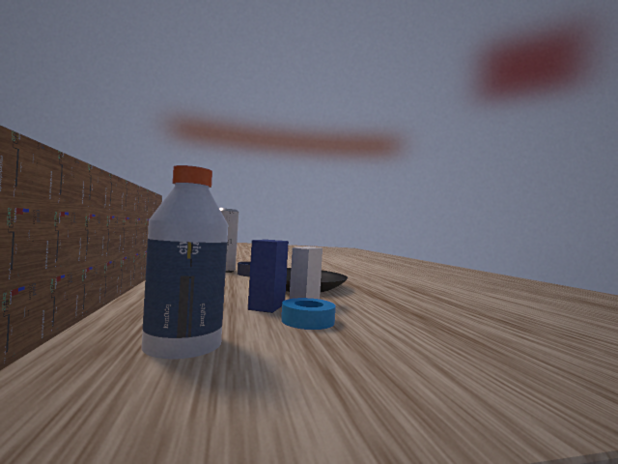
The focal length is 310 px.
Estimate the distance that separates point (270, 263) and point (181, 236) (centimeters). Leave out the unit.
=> 15
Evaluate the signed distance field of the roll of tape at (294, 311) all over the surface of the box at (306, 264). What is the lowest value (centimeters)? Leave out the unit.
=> 3
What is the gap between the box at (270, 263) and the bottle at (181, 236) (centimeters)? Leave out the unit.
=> 9
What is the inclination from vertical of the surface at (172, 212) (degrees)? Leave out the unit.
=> 31
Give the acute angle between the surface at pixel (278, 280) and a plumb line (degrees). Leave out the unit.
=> 0
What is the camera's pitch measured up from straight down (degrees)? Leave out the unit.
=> 90
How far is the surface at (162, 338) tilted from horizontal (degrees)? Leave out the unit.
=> 89
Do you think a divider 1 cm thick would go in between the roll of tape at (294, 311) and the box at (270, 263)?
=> yes
